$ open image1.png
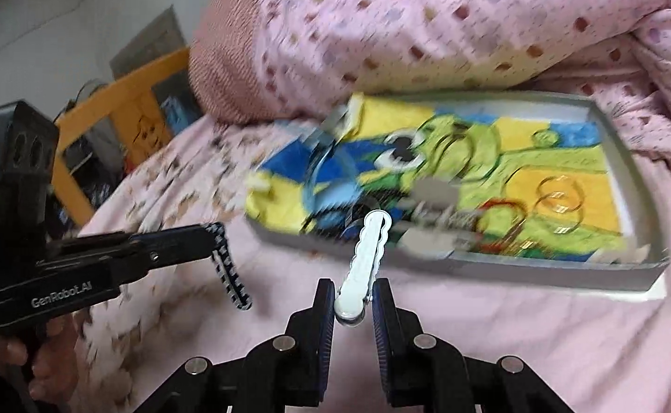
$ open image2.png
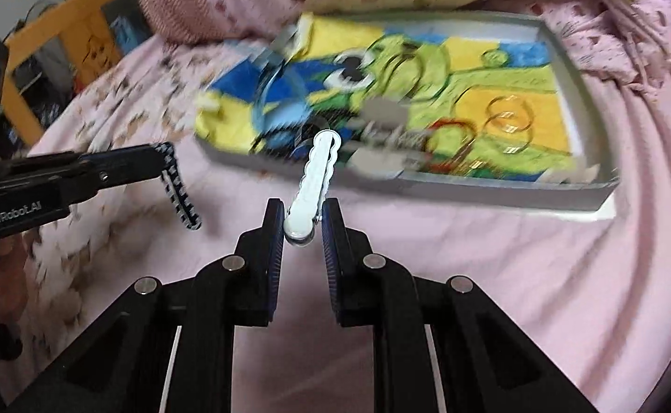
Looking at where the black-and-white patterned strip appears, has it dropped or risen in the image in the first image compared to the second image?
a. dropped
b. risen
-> a
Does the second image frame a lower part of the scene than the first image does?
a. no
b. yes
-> b
